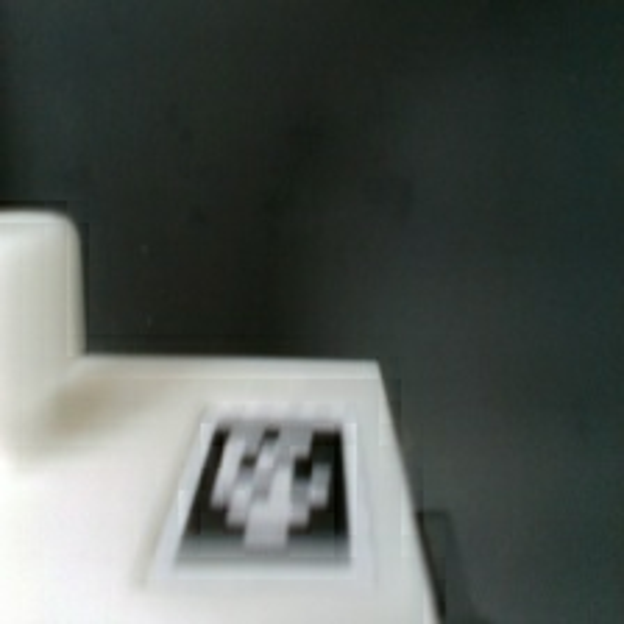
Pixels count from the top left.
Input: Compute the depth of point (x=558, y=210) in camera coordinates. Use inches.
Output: Roughly 5.2 inches.
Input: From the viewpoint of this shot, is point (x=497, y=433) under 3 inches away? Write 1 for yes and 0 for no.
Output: 0
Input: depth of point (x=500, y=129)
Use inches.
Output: Roughly 5.0 inches.
